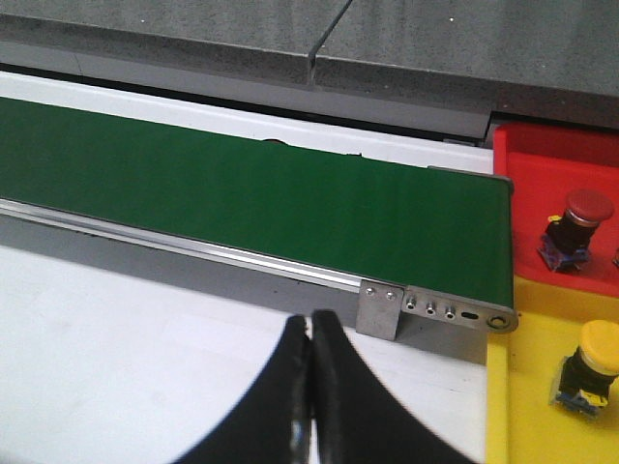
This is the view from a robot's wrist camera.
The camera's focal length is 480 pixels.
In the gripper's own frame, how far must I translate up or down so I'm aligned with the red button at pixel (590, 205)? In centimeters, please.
You'd move 5.8 centimeters down.
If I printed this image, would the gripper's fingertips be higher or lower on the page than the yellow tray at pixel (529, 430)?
The gripper's fingertips are higher in the image.
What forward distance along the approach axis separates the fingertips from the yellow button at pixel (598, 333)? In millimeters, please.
Estimated 171 millimeters.
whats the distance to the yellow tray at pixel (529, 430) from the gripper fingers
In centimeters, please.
It's 29.8 centimeters.
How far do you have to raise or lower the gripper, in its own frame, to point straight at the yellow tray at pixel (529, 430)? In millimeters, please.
You'd move 189 millimeters down.
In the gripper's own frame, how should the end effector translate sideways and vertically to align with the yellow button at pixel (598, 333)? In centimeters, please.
It's 18.6 centimeters right and 10.8 centimeters down.
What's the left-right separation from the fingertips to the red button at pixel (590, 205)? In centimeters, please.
Around 23.2 centimeters right.
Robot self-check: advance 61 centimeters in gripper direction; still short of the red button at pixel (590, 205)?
no
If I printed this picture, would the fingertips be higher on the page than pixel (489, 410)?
Yes.
